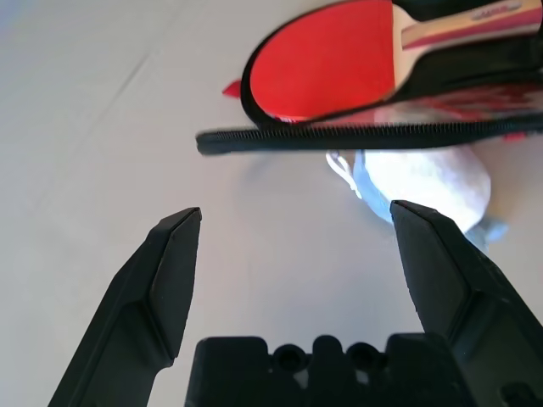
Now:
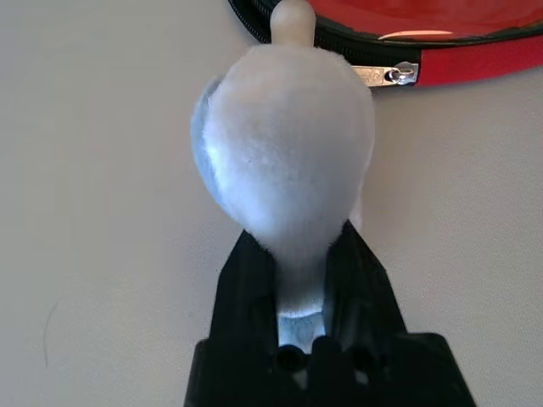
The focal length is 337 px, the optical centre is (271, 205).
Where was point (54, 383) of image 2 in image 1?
[255, 308]
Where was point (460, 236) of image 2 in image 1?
[512, 211]
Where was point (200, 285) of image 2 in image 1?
[345, 248]
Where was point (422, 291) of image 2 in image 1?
[491, 244]
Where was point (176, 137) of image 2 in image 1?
[324, 169]
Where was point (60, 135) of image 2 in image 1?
[252, 172]
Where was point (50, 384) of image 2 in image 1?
[252, 308]
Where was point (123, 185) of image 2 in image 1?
[292, 196]
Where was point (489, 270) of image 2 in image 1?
[535, 230]
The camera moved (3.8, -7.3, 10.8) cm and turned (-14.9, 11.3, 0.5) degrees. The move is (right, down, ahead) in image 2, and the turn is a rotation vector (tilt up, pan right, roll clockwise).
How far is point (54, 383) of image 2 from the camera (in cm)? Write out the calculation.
Same point in image 1: (255, 308)
Lens distortion: small
Corrected for the turn = (255, 308) rotated by (14.9, -11.3, -0.5) degrees = (189, 219)
Shift in y = 219 - 383 = -164 px
Pixels from centre = 219 - 205 = 14 px
Depth = (focal length × move down - pixels from centre × move ahead) / shift = (337 × (-7.3) - 14 × 10.8) / (-164) = (-2460.1 - 151.2) / (-164) = -2611.3 / (-164) = 15.9 cm
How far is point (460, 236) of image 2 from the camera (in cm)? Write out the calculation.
Same point in image 1: (512, 211)
Lens distortion: small
Corrected for the turn = (512, 211) rotated by (14.9, -11.3, -0.5) degrees = (428, 124)
Shift in y = 124 - 236 = -112 px
Pixels from centre = 124 - 205 = -81 px
Depth = (focal length × move down - pixels from centre × move ahead) / shift = (337 × (-7.3) - (-81) × 10.8) / (-112) = (-2460.1 - (-874.8)) / (-112) = -1585.3 / (-112) = 14.2 cm
